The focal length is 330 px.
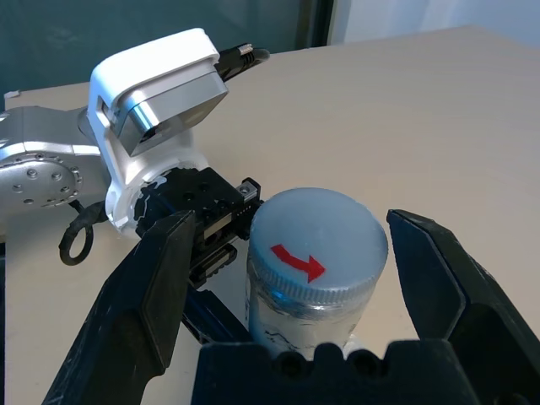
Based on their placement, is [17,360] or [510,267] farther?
[510,267]

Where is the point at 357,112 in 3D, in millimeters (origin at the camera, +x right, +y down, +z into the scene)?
(163, -156, 584)

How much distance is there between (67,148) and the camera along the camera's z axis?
0.203m

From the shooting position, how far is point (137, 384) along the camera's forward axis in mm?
80

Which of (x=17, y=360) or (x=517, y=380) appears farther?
(x=17, y=360)

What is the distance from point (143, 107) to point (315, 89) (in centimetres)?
56.7

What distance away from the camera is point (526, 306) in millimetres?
329

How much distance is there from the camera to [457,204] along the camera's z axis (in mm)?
426

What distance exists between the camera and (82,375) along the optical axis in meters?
0.064

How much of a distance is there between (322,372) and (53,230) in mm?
386

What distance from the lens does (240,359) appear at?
61 mm

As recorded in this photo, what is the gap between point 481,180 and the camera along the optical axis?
46.1 centimetres

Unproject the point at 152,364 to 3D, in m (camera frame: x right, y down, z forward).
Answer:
(-0.029, 0.042, 0.086)

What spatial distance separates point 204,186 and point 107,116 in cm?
6.2

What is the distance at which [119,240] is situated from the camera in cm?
35.8

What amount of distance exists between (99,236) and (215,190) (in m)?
0.237
